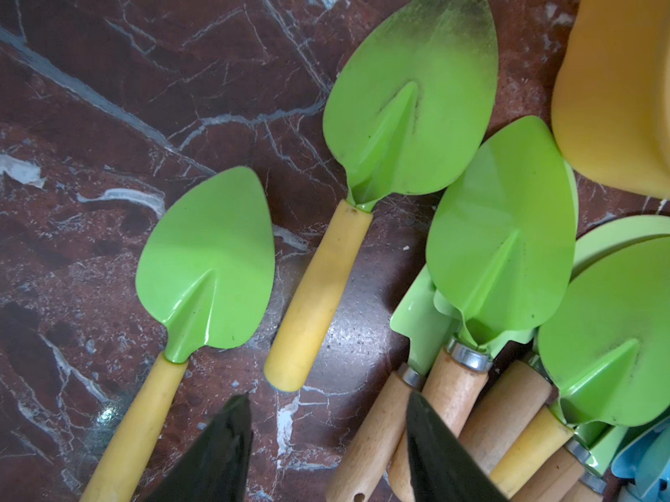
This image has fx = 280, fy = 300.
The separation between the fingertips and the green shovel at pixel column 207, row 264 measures 0.101 metres.
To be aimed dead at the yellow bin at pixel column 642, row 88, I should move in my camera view up.
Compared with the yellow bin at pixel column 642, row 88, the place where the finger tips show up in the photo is lower.
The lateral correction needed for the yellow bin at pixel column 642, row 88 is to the right.
